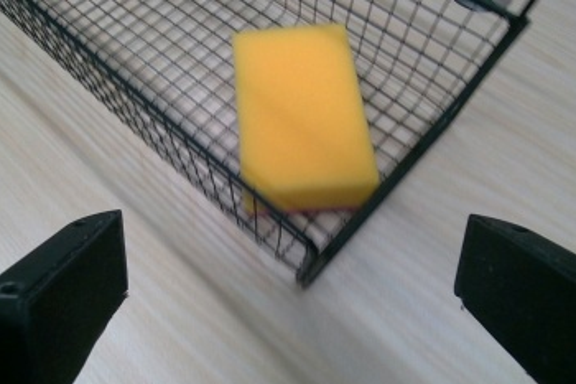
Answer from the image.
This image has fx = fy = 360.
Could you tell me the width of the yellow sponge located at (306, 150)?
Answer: 6.7cm
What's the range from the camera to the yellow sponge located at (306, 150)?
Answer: 18.5cm
